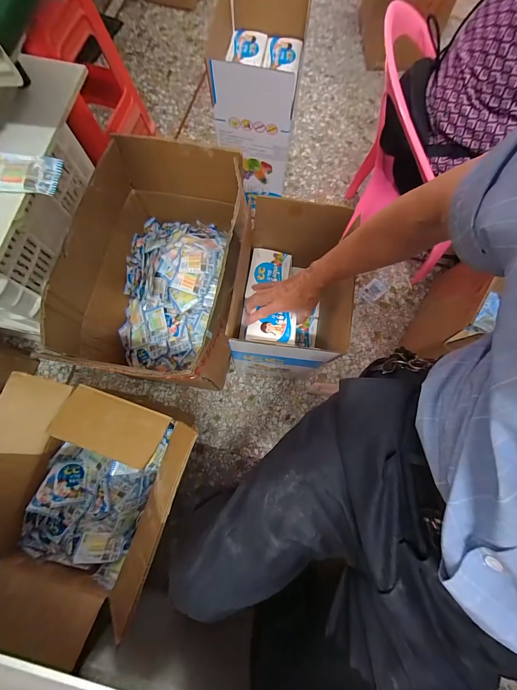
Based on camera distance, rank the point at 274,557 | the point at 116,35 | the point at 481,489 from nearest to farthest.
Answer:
1. the point at 481,489
2. the point at 274,557
3. the point at 116,35

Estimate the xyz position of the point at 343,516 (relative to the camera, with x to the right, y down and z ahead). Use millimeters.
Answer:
(108, 219, 358)

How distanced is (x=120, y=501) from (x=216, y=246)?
0.707m

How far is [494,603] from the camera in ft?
0.755

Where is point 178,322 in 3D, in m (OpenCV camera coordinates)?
(-0.229, -0.065, 0.796)

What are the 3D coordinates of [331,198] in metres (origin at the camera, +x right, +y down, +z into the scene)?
(0.304, -0.612, 1.169)

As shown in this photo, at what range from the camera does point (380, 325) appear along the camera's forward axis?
1.019m

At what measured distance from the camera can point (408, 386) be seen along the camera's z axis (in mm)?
358

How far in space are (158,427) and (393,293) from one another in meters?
0.928

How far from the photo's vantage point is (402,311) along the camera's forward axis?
1.038m

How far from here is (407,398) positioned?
356 mm

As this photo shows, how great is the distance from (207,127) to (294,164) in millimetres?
432

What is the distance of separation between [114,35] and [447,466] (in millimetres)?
2246

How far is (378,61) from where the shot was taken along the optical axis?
1444 mm

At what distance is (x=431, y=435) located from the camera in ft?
1.012

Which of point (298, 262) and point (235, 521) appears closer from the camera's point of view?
point (235, 521)

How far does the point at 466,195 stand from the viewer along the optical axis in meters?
0.253

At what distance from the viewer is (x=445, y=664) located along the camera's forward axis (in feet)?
1.038

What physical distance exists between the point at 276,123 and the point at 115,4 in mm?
1523

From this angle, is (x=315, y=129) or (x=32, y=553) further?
(x=315, y=129)

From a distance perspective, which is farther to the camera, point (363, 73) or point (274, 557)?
point (363, 73)

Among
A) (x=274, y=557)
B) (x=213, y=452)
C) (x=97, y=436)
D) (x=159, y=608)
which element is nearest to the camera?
(x=274, y=557)

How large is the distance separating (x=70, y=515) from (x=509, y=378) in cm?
87.2
